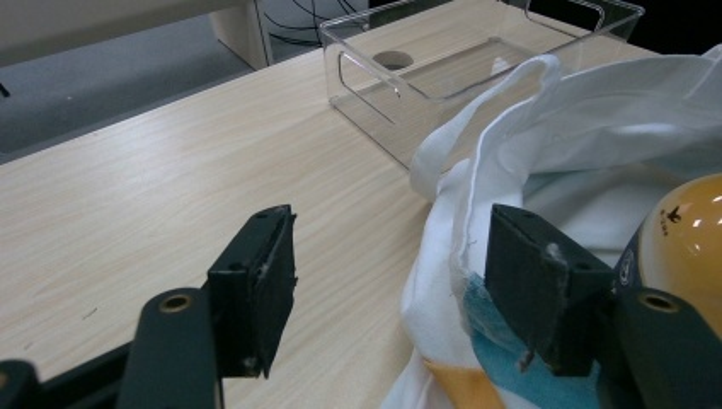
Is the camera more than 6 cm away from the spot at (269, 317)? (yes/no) yes
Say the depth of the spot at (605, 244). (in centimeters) Depth: 24.8 cm.
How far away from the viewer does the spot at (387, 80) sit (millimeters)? The spot at (387, 80) sits about 270 mm away.
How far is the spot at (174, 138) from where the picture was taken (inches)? The spot at (174, 138) sits about 13.6 in away.
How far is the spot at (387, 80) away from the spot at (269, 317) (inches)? 8.9 in or so.
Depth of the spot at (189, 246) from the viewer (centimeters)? Somewhere near 26.2 cm.
